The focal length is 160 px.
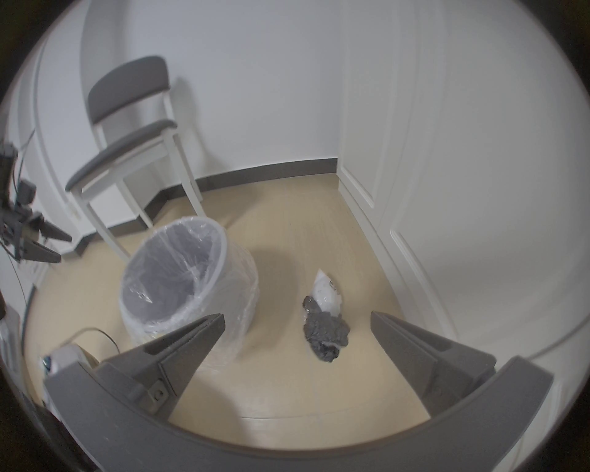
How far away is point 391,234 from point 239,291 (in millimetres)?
359

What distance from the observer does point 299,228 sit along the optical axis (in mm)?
597

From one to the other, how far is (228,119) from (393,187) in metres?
0.785

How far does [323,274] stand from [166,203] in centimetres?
108.1

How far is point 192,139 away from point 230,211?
1.507 feet

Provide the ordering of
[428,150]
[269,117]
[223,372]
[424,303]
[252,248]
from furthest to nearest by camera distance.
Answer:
[269,117] → [252,248] → [223,372] → [424,303] → [428,150]

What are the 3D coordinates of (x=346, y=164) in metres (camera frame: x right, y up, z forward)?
(0.201, 0.283, 0.574)

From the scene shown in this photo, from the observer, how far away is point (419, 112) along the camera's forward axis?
0.609ft

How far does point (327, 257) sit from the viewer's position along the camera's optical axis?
49.5cm

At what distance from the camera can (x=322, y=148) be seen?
79.6 centimetres

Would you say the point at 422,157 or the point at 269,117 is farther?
the point at 269,117

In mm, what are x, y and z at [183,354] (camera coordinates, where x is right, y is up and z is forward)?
(-44, -46, 46)

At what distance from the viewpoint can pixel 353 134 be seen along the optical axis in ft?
1.505

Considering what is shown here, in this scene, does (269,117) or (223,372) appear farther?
(269,117)

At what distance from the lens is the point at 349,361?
0.291 meters

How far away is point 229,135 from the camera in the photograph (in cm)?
69.4

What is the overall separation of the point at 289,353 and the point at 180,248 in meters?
0.337

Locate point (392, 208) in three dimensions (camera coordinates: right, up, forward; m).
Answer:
(0.233, 0.069, 0.340)

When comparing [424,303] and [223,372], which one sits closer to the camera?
[424,303]

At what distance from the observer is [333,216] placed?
0.630m

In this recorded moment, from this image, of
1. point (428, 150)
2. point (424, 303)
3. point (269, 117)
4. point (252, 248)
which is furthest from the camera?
point (269, 117)

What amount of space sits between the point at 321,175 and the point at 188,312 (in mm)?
913

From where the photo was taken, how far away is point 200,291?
0.181 meters
